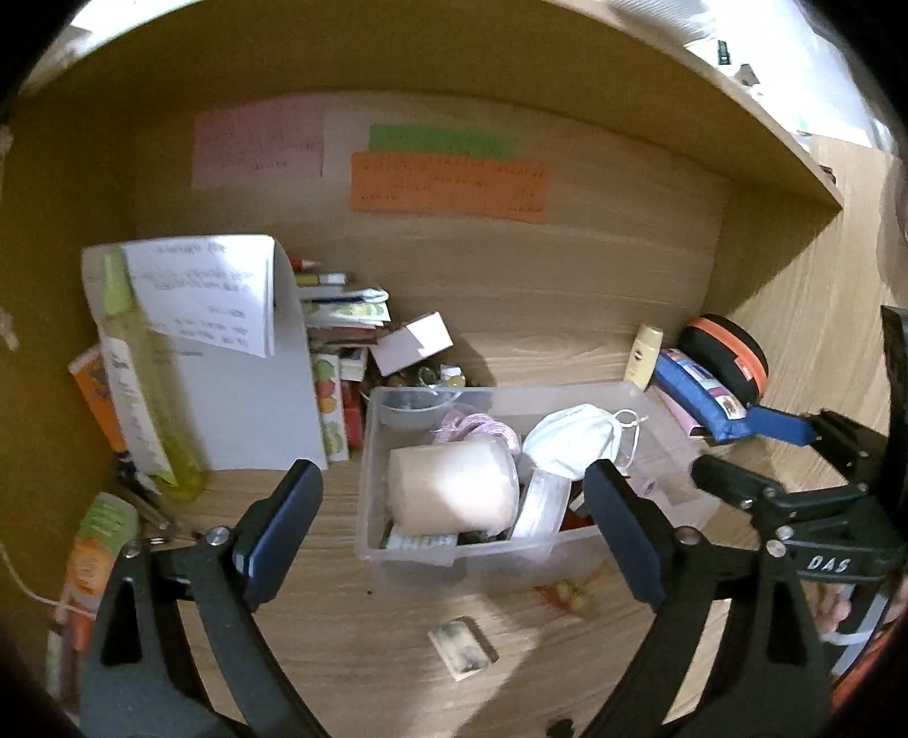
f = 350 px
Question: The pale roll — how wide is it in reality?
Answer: 73 mm

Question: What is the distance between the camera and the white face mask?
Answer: 242 mm

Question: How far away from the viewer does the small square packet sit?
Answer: 151 mm

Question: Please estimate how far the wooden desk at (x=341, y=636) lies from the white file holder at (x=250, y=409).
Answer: 185 mm

